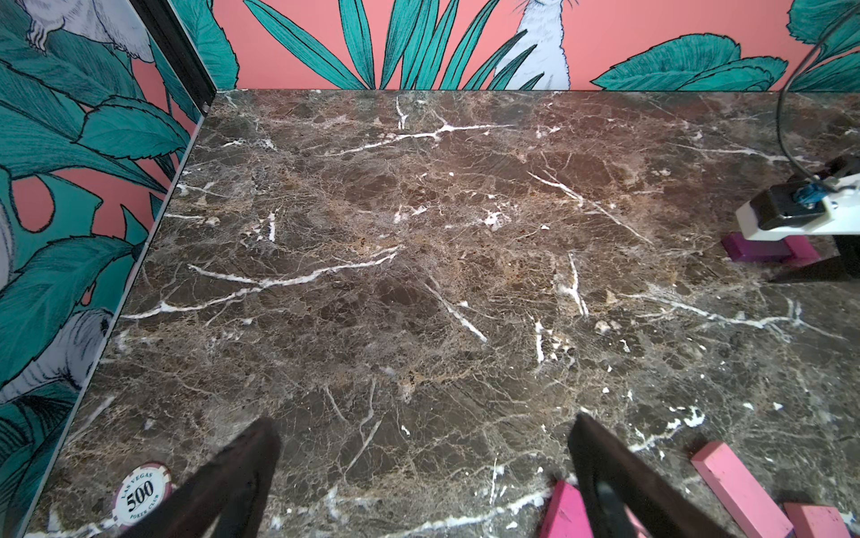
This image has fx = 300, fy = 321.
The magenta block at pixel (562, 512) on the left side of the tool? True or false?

false

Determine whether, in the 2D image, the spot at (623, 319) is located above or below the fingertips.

above

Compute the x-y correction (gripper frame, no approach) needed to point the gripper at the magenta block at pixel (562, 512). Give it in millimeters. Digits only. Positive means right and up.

[106, -174]

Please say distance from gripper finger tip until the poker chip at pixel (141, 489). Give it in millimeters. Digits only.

287

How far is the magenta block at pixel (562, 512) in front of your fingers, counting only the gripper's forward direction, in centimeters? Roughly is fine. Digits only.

6

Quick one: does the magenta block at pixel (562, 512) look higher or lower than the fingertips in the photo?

lower

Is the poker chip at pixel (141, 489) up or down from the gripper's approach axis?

down

